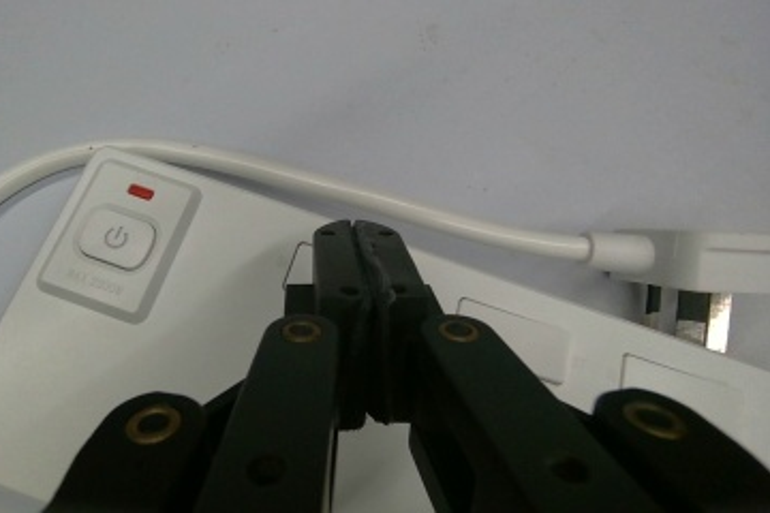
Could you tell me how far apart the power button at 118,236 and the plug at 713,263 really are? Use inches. 6.0 inches
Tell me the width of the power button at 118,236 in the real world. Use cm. 1.3 centimeters
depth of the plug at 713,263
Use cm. 11.9 centimeters
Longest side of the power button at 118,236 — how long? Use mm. 18 millimeters
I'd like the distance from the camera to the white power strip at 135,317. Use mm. 113 millimeters
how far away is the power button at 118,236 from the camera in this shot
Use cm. 11.7 centimeters
